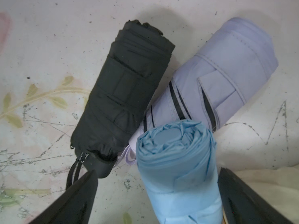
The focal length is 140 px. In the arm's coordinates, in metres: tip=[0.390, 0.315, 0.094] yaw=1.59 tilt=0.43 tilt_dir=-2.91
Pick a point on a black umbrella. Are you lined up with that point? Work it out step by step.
Black umbrella: at (124, 90)
Spot straight below the gripper: (157, 177)
Error right in the image ≈ -0.033 m
Error up in the image ≈ 0.058 m
Image right, in the arm's axes = (cos(yaw), sin(yaw)) = (cos(1.59), sin(1.59)) = (-0.019, 1.000)
Image up, in the arm's axes = (-sin(yaw), cos(yaw)) = (-1.000, -0.019)
Move = error right · image right + error up · image up = -0.033 · (-0.019, 1.000) + 0.058 · (-1.000, -0.019) = (-0.057, -0.034) m
Goal = tip + move = (0.390, 0.315) + (-0.057, -0.034) = (0.333, 0.281) m
Distance to move = √((-0.057)² + (-0.034)²) = 0.066 m
Lined up (within 0.02 m)? 0.066 ≥ 0.02, so no
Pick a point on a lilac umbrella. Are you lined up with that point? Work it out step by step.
Lilac umbrella: at (226, 66)
Spot straight below the gripper: (157, 177)
Error right in the image ≈ 0.057 m
Error up in the image ≈ 0.078 m
Image right, in the arm's axes = (cos(yaw), sin(yaw)) = (cos(1.59), sin(1.59)) = (-0.019, 1.000)
Image up, in the arm's axes = (-sin(yaw), cos(yaw)) = (-1.000, -0.019)
Move = error right · image right + error up · image up = 0.057 · (-0.019, 1.000) + 0.078 · (-1.000, -0.019) = (-0.079, 0.056) m
Goal = tip + move = (0.390, 0.315) + (-0.079, 0.056) = (0.311, 0.371) m
Distance to move = √((-0.079)² + 0.056²) = 0.097 m
Lined up (within 0.02 m)? 0.097 ≥ 0.02, so no
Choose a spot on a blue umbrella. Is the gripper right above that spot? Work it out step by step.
Blue umbrella: at (178, 170)
Spot straight below the gripper: (157, 177)
Error right in the image ≈ 0.014 m
Error up in the image ≈ 0.010 m
Image right, in the arm's axes = (cos(yaw), sin(yaw)) = (cos(1.59), sin(1.59)) = (-0.019, 1.000)
Image up, in the arm's axes = (-sin(yaw), cos(yaw)) = (-1.000, -0.019)
Move = error right · image right + error up · image up = 0.014 · (-0.019, 1.000) + 0.010 · (-1.000, -0.019) = (-0.010, 0.014) m
Goal = tip + move = (0.390, 0.315) + (-0.010, 0.014) = (0.380, 0.329) m
Distance to move = √((-0.010)² + 0.014²) = 0.017 m
Lined up (within 0.02 m)? 0.017 < 0.02, so yes
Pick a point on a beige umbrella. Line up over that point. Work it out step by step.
Beige umbrella: at (274, 183)
Spot straight below the gripper: (157, 177)
Error right in the image ≈ 0.104 m
Error up in the image ≈ -0.019 m
Image right, in the arm's axes = (cos(yaw), sin(yaw)) = (cos(1.59), sin(1.59)) = (-0.019, 1.000)
Image up, in the arm's axes = (-sin(yaw), cos(yaw)) = (-1.000, -0.019)
Move = error right · image right + error up · image up = 0.104 · (-0.019, 1.000) + (-0.019) · (-1.000, -0.019) = (0.017, 0.104) m
Goal = tip + move = (0.390, 0.315) + (0.017, 0.104) = (0.407, 0.419) m
Distance to move = √(0.017² + 0.104²) = 0.105 m
Lined up before the move (within 0.02 m)? 0.105 ≥ 0.02, so no
